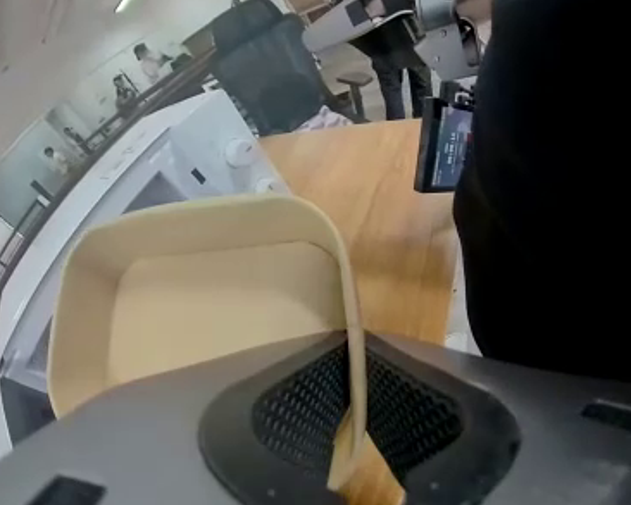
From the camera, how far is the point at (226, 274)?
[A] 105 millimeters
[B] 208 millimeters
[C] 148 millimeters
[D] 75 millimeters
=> C
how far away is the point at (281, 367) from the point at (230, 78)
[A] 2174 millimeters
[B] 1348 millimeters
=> B
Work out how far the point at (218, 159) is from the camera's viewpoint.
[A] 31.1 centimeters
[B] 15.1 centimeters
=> A
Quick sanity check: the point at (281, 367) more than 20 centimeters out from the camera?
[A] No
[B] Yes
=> A
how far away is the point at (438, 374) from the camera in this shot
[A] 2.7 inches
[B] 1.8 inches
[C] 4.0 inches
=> A
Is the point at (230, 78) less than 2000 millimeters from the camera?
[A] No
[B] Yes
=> B
